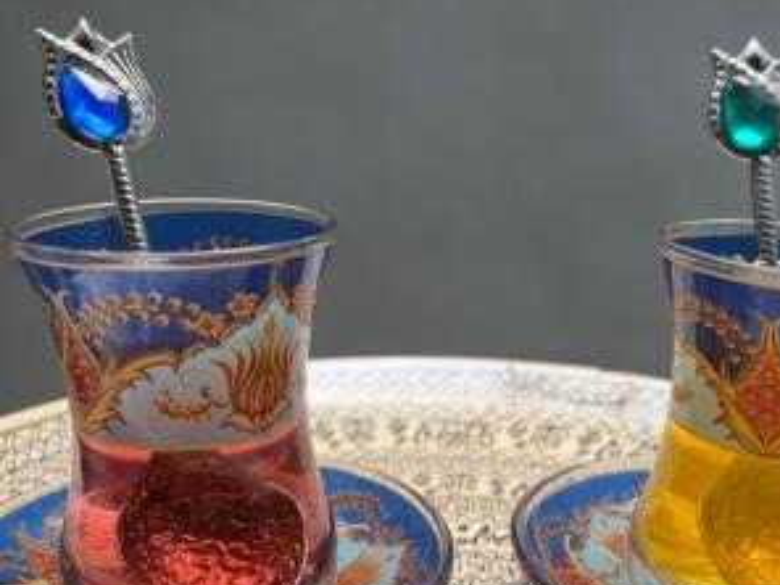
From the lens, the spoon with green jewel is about 304 mm away.
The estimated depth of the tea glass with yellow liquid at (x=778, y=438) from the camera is 288 mm.
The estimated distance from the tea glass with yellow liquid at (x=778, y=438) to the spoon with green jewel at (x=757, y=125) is 65 mm.
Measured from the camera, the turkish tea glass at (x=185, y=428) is 281 mm away.
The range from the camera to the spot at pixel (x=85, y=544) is 289 mm.
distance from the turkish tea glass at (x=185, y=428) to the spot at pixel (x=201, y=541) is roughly 23 mm
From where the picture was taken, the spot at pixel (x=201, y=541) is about 287 mm away.
